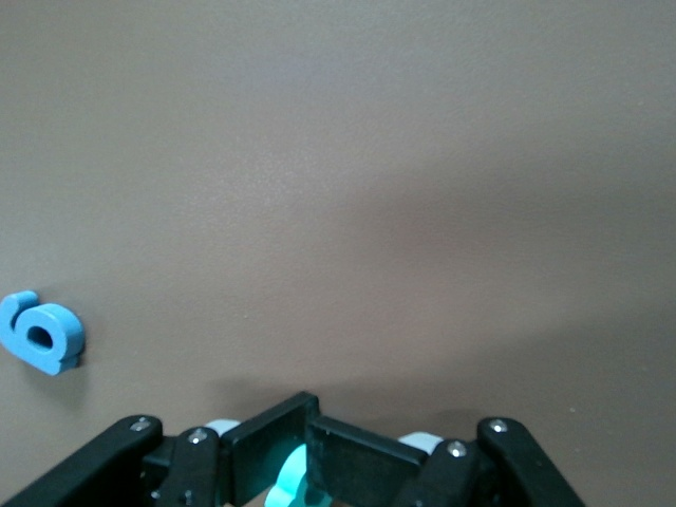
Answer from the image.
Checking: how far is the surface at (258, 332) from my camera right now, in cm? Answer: ~14.7 centimetres
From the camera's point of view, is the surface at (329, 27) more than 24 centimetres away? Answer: no
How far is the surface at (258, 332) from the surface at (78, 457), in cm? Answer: ~6.5 centimetres
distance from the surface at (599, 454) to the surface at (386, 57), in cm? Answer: ~14.3 centimetres
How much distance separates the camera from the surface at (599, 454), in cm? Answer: ~12.9 centimetres
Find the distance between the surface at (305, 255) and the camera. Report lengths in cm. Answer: ~14.0 centimetres
